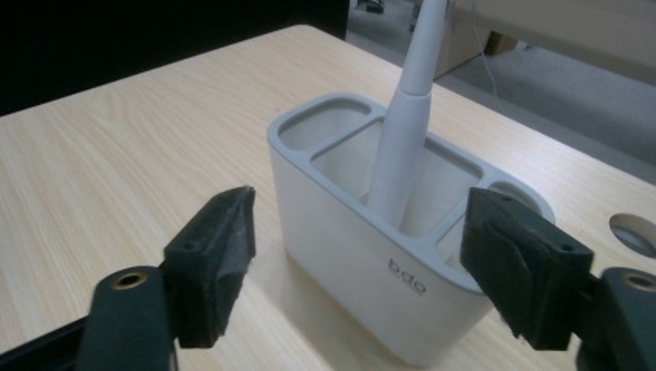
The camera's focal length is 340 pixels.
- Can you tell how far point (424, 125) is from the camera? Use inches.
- 6.6 in.
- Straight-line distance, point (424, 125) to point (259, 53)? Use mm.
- 412 mm.
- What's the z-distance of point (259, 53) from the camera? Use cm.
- 51.0 cm.
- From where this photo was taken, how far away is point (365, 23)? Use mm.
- 2494 mm.
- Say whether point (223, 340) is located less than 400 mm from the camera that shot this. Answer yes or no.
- Yes.
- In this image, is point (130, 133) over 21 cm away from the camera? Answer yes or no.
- Yes.
